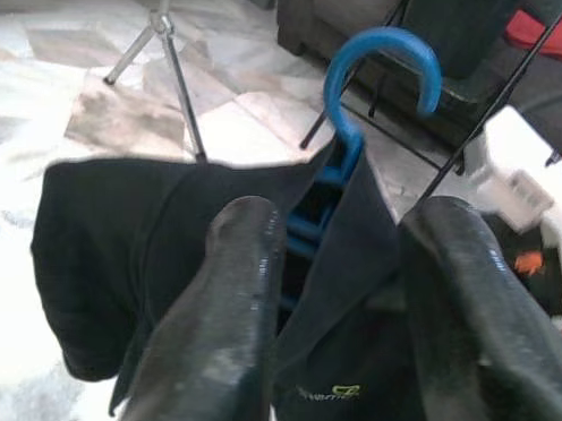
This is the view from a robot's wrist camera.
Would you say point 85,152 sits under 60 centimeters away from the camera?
no

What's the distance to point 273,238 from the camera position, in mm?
83 millimeters

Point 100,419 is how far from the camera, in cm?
73.8 centimeters

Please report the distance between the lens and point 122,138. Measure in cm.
120.1 centimeters

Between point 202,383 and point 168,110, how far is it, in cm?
135.1 centimeters

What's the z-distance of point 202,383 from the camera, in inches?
2.5 inches

